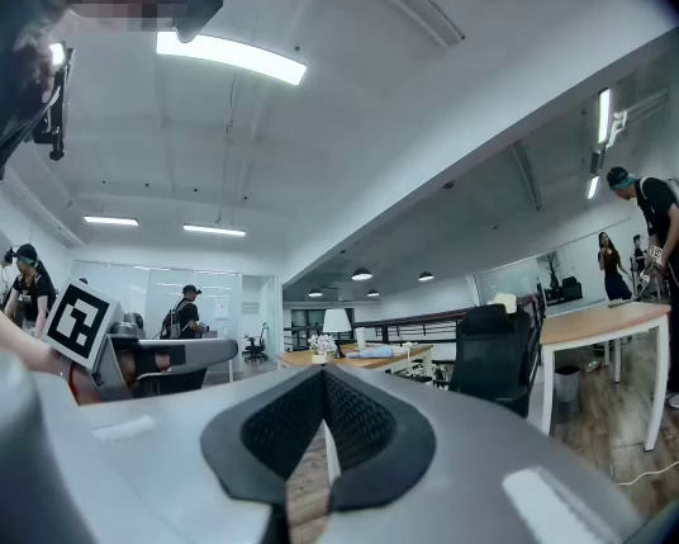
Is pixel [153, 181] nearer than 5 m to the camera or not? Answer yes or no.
yes

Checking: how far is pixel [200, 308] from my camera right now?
3.51 m

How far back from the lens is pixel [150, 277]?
3.05 m

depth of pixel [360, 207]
2.40 m

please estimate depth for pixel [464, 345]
1.10 m

